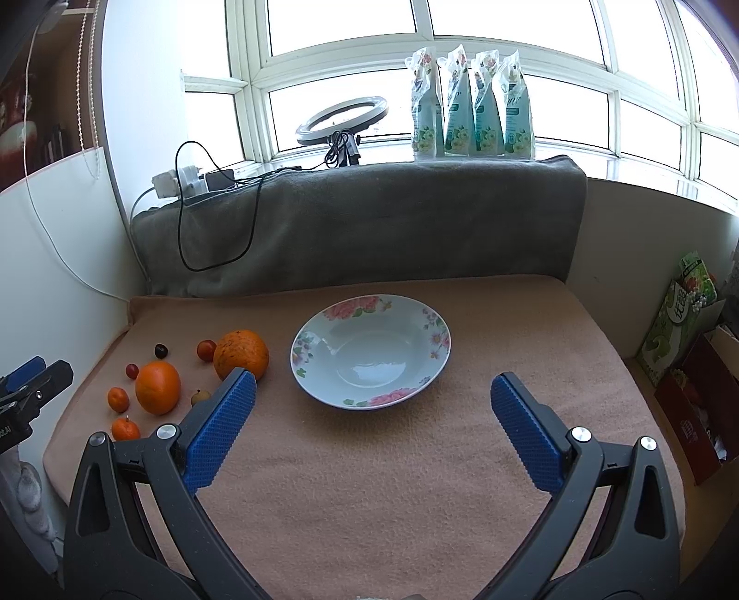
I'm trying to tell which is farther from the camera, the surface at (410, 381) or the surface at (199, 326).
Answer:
The surface at (199, 326)
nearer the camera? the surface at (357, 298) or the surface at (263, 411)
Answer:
The surface at (263, 411)
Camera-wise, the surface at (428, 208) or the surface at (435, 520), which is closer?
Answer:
The surface at (435, 520)
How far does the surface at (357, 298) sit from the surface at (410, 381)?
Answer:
15.0 centimetres
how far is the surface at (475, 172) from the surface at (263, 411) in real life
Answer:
39.6 centimetres
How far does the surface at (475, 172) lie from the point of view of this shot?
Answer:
34.1 centimetres
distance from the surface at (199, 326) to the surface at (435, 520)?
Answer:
45.0 centimetres
